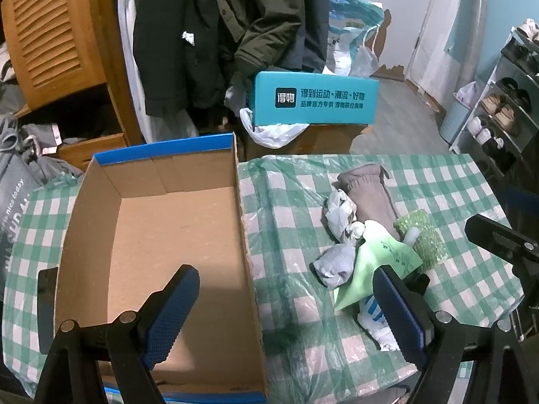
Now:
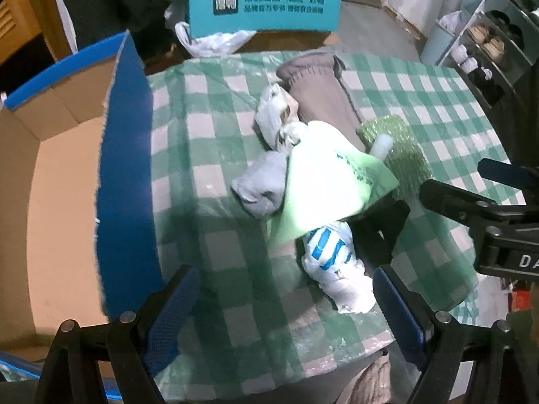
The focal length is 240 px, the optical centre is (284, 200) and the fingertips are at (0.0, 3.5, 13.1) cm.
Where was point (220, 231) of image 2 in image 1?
[303, 296]
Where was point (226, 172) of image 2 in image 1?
[305, 254]
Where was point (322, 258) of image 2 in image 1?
[374, 313]
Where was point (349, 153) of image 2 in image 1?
[390, 243]
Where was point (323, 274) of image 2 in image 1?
[373, 324]
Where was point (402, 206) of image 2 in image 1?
[424, 278]
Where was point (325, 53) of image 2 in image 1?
[374, 164]
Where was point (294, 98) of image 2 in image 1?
[353, 201]
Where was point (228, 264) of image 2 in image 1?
[308, 319]
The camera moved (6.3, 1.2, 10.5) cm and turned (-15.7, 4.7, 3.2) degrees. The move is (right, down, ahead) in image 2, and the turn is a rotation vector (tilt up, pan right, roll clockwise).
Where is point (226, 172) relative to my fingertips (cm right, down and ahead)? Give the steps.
Match in image 1: (305, 254)
Lens distortion: small
With the camera's turn undone = (305, 254) rotated by (15.7, -4.7, -3.2) degrees = (286, 187)
Shift in x = 286 - 226 = 60 px
Pixels from centre = 286 - 284 = 2 px
Depth = (focal length * move right - pixels from centre * move ahead) / shift = (240 * 6.3 - 2 * 10.5) / 60 = (1512 - 21) / 60 = 1491 / 60 = 24.9 cm
Right of the camera ≈ -6.2 cm
Down from the camera ≈ -3.0 cm
Offset = (right, down, depth) - fingertips = (-6.2, -3.0, 24.9) - (0.0, 3.5, 13.1) = (-6.2, -6.5, 11.8) cm
Between the fingers? no
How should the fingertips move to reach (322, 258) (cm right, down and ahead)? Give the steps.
Match in image 1: (374, 313)
Lens distortion: too large to triangulate
Estimated depth ≈ 18.7 cm
Right of the camera ≈ 3.0 cm
Down from the camera ≈ 4.7 cm
Offset = (right, down, depth) - fingertips = (3.0, 4.7, 18.7) - (0.0, 3.5, 13.1) = (3.0, 1.2, 5.6) cm
Between the fingers? no
